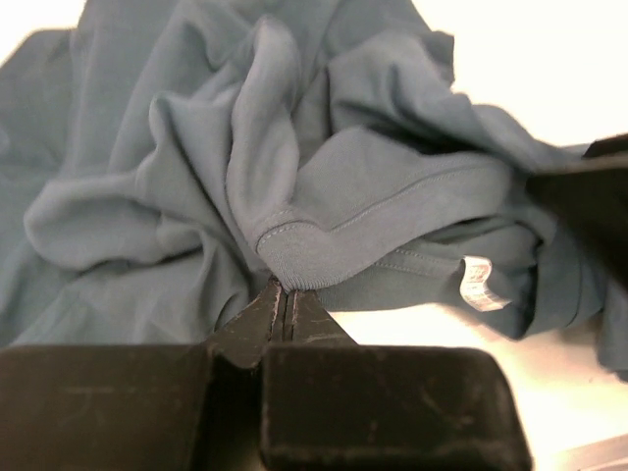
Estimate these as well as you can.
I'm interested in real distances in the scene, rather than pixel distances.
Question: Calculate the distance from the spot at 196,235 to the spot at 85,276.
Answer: 8.0 centimeters

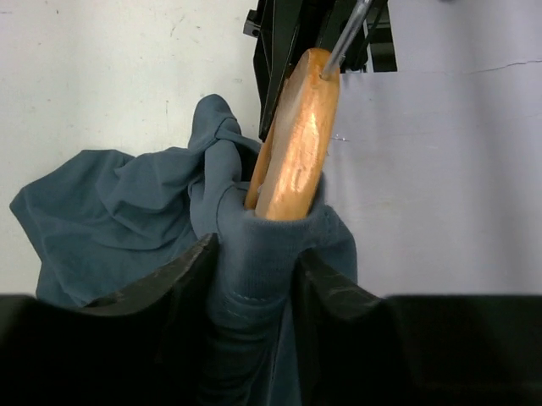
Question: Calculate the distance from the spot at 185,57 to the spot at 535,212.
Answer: 53.0 centimeters

